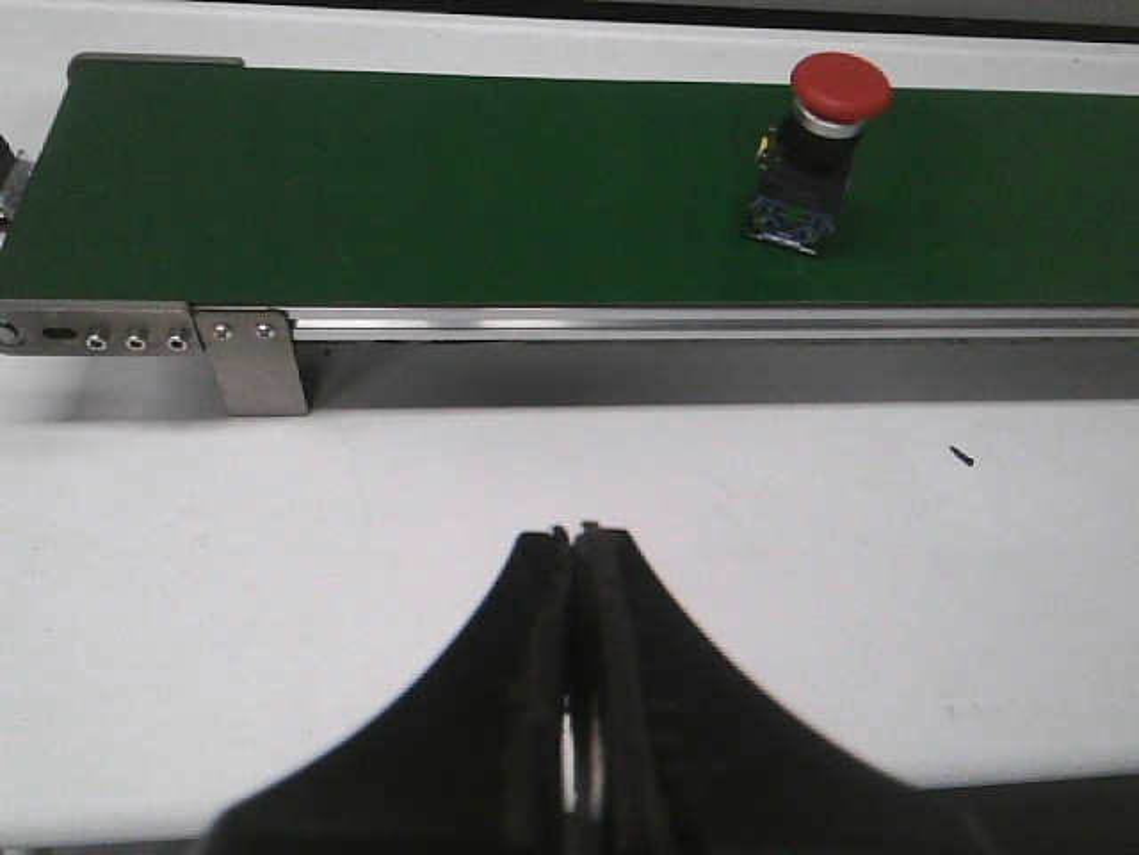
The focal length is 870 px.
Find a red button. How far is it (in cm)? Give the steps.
Location: (840, 88)
Edge pixels: (793, 76), (890, 100)
Size in the image = √((890 − 793)² + (100 − 76)²) = 100 px
Real size ≈ 3.8 cm
Depth = focal length × real size ÷ size in the image = 870 × 3.8 ÷ 100 = 33.1 cm
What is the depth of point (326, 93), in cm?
41.1
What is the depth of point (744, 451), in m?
0.399
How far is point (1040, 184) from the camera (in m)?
0.421
